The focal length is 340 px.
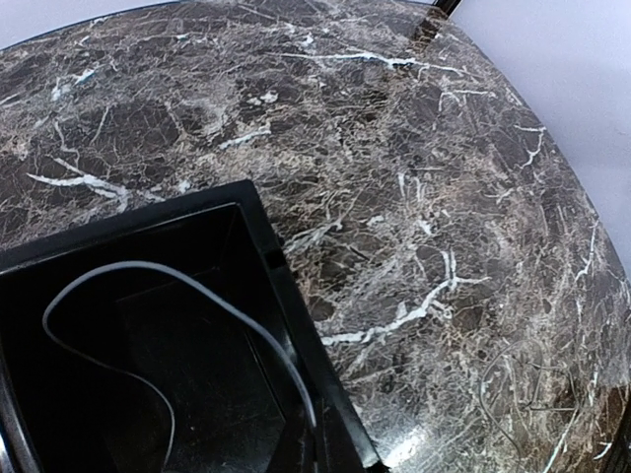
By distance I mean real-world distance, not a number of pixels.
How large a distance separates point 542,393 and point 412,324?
16.9 centimetres

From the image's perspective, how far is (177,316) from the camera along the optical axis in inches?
6.81

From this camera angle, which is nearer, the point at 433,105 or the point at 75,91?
the point at 75,91

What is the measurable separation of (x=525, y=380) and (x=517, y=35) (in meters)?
0.577

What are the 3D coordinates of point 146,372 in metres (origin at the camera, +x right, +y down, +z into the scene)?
(-0.086, 0.072, 0.156)

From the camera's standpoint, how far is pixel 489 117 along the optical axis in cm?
37.4

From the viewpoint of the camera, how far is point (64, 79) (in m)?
0.205

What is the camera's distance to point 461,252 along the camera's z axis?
263 millimetres

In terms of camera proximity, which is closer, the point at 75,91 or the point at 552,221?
the point at 75,91

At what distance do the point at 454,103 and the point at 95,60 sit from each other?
1.238 feet

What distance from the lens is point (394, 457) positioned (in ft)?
0.593

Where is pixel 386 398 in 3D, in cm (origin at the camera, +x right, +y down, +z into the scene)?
(5.1, 10.3, 19.6)

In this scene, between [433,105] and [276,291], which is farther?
[433,105]

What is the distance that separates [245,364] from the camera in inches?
6.92

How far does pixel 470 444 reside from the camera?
0.199 metres

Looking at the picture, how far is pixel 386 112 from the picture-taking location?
0.300m

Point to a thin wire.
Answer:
(214, 298)

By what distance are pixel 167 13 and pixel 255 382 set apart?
0.338 m
